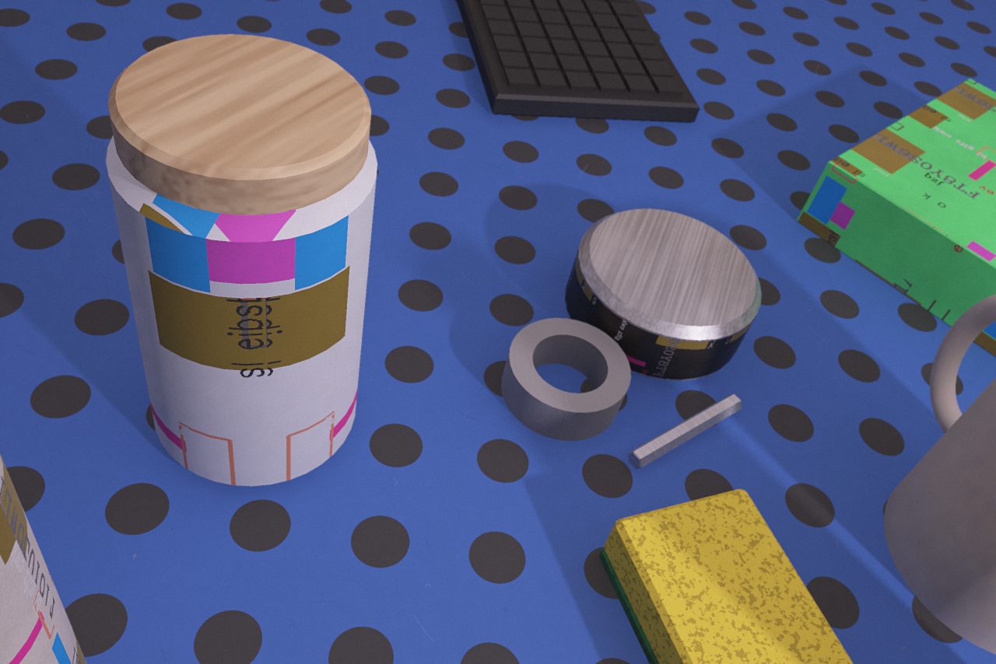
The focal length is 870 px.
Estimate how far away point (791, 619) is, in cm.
28.8
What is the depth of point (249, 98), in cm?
23.7
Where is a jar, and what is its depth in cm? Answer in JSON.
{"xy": [245, 248], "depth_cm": 22.9}
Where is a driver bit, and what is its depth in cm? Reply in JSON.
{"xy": [684, 431], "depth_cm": 36.0}
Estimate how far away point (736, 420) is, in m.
0.379
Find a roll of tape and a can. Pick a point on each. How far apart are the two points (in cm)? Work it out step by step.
Roll of tape: at (555, 404), depth ≈ 34.2 cm
Can: at (664, 291), depth ≈ 37.5 cm
Offset in the image plane ≈ 6.7 cm
Depth offset = 37.5 − 34.2 = 3.3 cm
Distance = √(offset in the image plane² + depth offset²) = √(6.7² + 3.3²) = 7.5 cm
